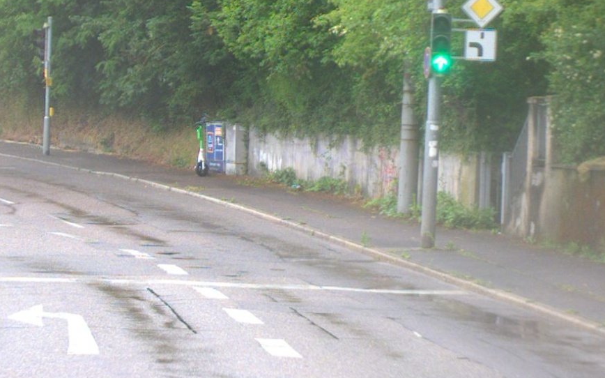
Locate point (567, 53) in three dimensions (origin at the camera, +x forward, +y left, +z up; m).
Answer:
(32.93, -3.63, 1.84)

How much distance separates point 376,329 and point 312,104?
24.4 m

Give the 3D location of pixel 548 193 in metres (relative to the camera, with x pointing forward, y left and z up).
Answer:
(34.36, -3.53, -0.07)

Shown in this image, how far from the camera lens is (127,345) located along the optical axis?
19940mm

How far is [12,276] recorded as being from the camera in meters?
28.6

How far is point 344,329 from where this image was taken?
75.4 ft

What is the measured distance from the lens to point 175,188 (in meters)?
48.7

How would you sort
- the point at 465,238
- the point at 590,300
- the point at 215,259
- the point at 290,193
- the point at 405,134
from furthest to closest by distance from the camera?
the point at 290,193, the point at 405,134, the point at 465,238, the point at 215,259, the point at 590,300

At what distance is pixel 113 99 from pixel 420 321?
36296mm

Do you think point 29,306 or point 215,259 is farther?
point 215,259

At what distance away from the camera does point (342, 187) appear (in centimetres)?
4611

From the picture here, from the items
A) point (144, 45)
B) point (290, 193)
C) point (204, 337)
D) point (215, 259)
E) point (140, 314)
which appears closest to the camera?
point (204, 337)

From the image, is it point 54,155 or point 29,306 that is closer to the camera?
point 29,306

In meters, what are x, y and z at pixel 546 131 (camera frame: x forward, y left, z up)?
(37.14, -3.76, 0.88)

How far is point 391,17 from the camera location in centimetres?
4057

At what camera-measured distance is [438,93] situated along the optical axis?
3941cm

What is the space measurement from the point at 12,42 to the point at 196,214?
71.0 feet

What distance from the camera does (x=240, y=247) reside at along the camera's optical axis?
35.6 m

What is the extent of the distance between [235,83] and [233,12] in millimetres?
2524

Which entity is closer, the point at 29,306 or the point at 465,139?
the point at 29,306

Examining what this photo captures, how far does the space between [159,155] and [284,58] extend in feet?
43.3

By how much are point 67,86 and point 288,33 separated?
1420cm

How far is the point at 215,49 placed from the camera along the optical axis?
168ft
